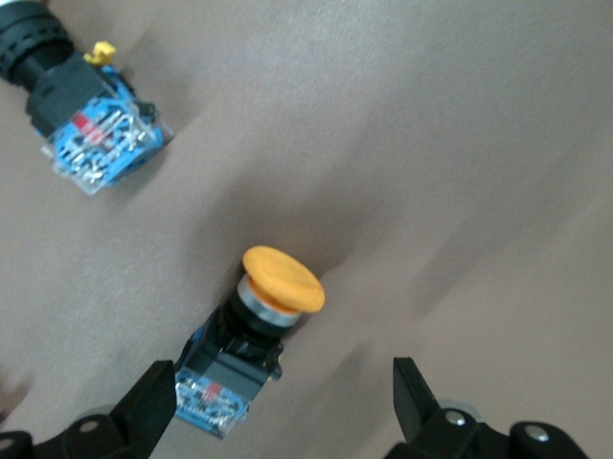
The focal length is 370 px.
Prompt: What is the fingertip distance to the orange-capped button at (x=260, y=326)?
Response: 0.030 m away.

